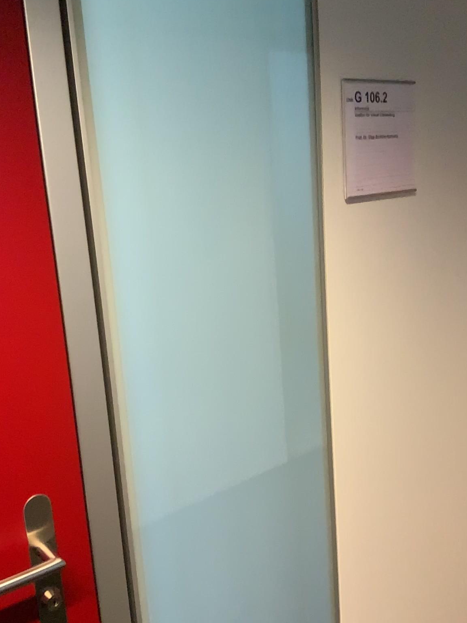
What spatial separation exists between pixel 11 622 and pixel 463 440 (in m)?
1.15

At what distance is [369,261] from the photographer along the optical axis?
131 centimetres

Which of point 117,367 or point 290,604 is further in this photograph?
point 290,604

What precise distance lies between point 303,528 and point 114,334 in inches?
23.5

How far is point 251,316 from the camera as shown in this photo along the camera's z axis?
3.73ft

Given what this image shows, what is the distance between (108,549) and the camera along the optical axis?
0.99 m

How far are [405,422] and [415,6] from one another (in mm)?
870

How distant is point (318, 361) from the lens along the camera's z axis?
1249 mm

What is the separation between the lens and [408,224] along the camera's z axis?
137 cm

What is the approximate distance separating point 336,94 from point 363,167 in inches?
6.0

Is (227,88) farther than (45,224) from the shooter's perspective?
Yes

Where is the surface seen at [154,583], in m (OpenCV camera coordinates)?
(-0.13, 0.45, 1.07)

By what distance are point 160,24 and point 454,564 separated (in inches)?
57.0

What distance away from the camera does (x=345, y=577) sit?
138cm

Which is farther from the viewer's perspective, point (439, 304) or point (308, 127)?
point (439, 304)

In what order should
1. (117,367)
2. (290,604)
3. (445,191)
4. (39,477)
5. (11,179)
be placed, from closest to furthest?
1. (11,179)
2. (39,477)
3. (117,367)
4. (290,604)
5. (445,191)

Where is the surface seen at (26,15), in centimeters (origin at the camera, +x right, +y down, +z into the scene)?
(-26, -37, 81)

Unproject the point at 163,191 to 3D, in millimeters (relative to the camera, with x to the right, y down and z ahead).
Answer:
(-107, -183, 993)

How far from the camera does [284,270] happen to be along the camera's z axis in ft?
3.86

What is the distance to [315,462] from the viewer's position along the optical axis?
4.21ft

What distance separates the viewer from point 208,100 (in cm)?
103

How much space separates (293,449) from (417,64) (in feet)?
2.67

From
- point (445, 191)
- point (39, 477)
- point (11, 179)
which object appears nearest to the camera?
point (11, 179)
